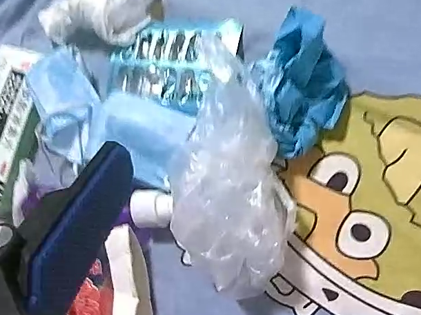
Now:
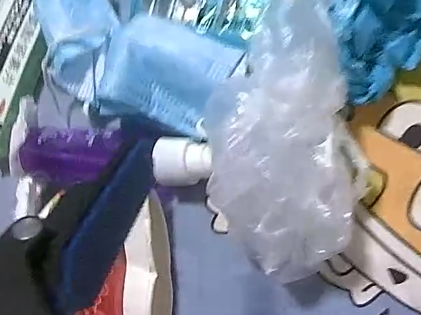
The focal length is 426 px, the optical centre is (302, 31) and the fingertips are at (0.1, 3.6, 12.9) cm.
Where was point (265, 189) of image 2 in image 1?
[211, 225]
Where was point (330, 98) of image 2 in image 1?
[260, 155]
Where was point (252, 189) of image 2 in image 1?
[201, 225]
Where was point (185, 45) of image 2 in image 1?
[152, 115]
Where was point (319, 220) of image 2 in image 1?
[254, 248]
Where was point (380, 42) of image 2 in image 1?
[302, 108]
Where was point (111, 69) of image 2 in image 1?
[94, 136]
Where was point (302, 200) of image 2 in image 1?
[239, 233]
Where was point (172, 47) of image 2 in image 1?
[141, 118]
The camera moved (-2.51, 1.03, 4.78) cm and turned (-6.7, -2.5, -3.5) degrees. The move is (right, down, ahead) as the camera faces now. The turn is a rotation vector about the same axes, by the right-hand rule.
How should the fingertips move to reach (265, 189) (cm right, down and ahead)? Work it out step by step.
Same point in image 1: (211, 225)
Lens distortion: too large to triangulate
Depth by eye ≈ 13.6 cm
Right of the camera ≈ -1.2 cm
Down from the camera ≈ 5.3 cm
Offset = (right, down, depth) - fingertips = (-1.2, 5.3, 13.6) - (0.1, 3.6, 12.9) = (-1.3, 1.7, 0.7) cm
Between the fingers? no
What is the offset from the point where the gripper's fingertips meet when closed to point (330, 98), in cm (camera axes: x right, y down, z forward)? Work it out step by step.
Same point in image 1: (260, 155)
Lens distortion: small
With the camera's turn undone = (260, 155) rotated by (6.7, 2.5, 3.5) degrees = (274, 100)
Disparity in x = 274 - 330 = -56 px
Pixels from centre = 274 - 302 = -28 px
Depth = (focal length * move right - pixels from centre * move ahead) / disparity = (426 * (-2.51) - (-28) * 4.78) / (-56) = (-1069.26 - (-133.84)) / (-56) = -935.42 / (-56) = 16.7 cm
Right of the camera = (x - centre x) * depth / focal length = (330 - 302) * 16.7 / 426 = 1.1 cm
Down from the camera = (y - centre y) * depth / focal length = (98 - 31) * 16.7 / 426 = 2.6 cm
Offset = (right, down, depth) - fingertips = (1.1, 2.6, 16.7) - (0.1, 3.6, 12.9) = (1.0, -1.0, 3.8) cm
Between the fingers? no
